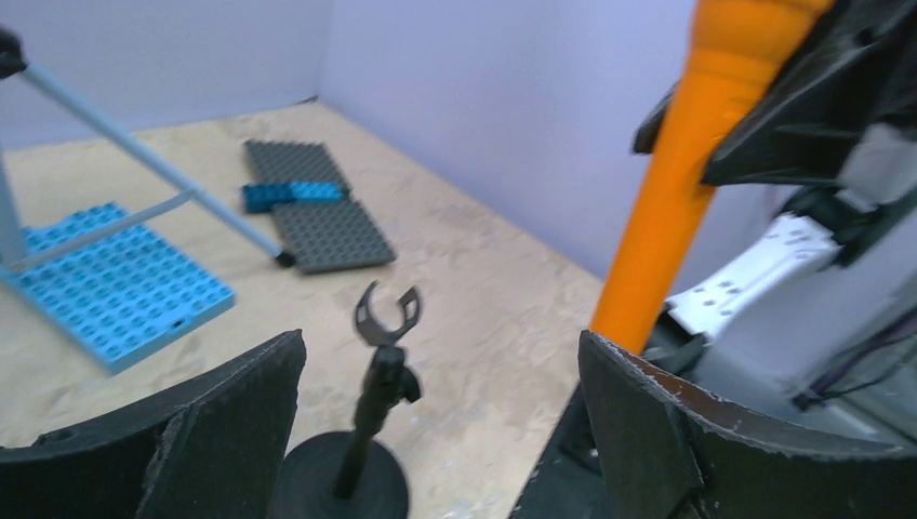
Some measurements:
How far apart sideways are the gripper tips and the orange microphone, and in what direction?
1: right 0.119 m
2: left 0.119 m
1
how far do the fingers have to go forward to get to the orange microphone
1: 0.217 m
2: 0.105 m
2
